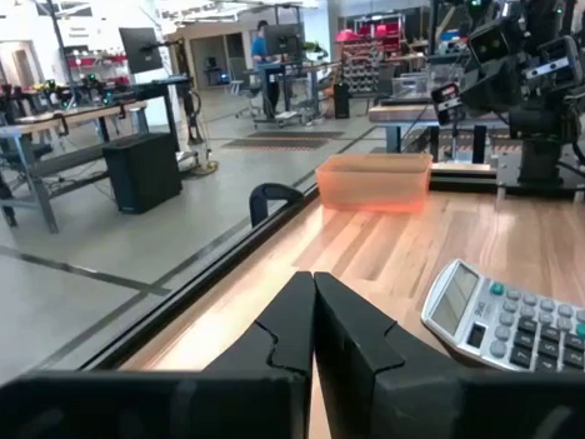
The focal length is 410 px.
Question: I'm trying to figure out if pixel 409,38 or pixel 24,171 is closer to the camera. Which?
Answer: Pixel 24,171 is closer to the camera.

Question: Find the real distance, not the image one, between pixel 345,90 and pixel 291,110. (Unit: metres)
Answer: It comes to 0.89 m.

Question: whats closer to the camera pixel 61,280 or pixel 0,78
Answer: Pixel 61,280 is nearer the lens.

Question: What's nearer the camera in this picture, pixel 291,110 or pixel 548,278?
Answer: Pretty sure it's pixel 548,278.

Question: Quick one: depth of pixel 345,90 (metres)?
Answer: Approximately 5.45 m.

Question: Next, the distance between pixel 0,78 and pixel 24,171. (Unit: metres)
Answer: I'd say 2.06 m.

